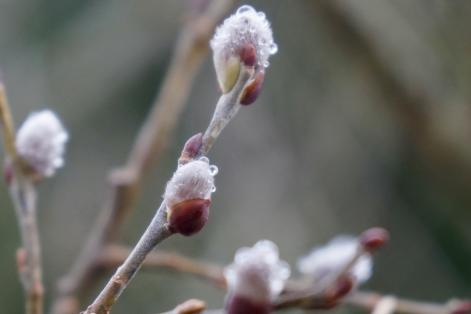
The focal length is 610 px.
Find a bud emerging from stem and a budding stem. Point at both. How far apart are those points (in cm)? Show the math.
Bud emerging from stem: at (241, 45), depth ≈ 9.6 cm
Budding stem: at (225, 110), depth ≈ 9.4 cm
Difference in the image plane ≈ 1.1 cm
Depth difference = 9.6 - 9.4 = 0.2 cm
Distance = √(difference in the image plane² + depth difference²) = √(1.1² + 0.2²) = 1.1 cm
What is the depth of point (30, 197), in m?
0.127
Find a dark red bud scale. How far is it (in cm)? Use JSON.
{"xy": [189, 216], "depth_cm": 9.0}
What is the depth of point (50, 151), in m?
0.128
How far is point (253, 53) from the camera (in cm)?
9.4
